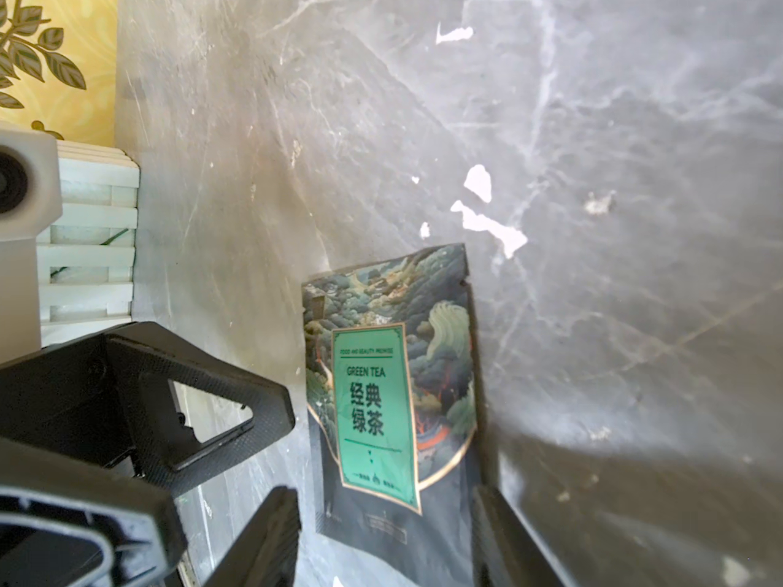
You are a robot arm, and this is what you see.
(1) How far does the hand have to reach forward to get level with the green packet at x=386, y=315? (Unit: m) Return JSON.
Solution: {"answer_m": 0.05}
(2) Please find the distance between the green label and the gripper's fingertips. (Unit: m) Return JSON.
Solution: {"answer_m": 0.05}
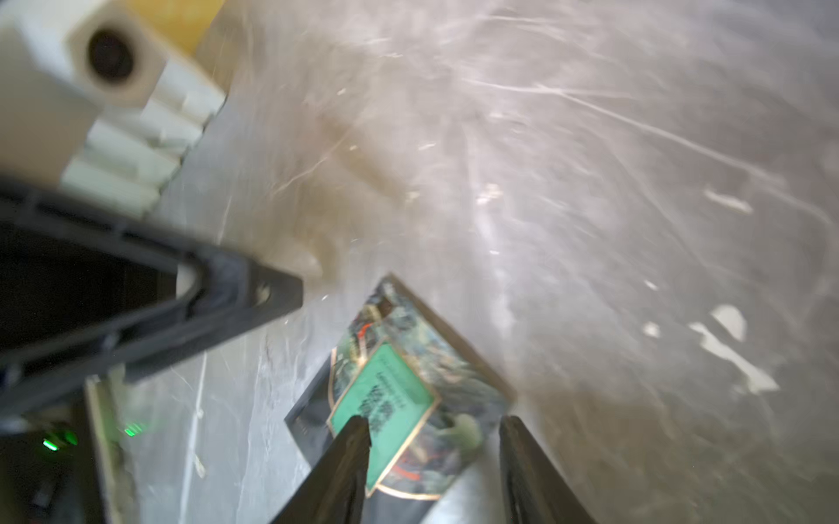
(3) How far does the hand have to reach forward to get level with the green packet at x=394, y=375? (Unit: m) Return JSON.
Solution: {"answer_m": 0.04}
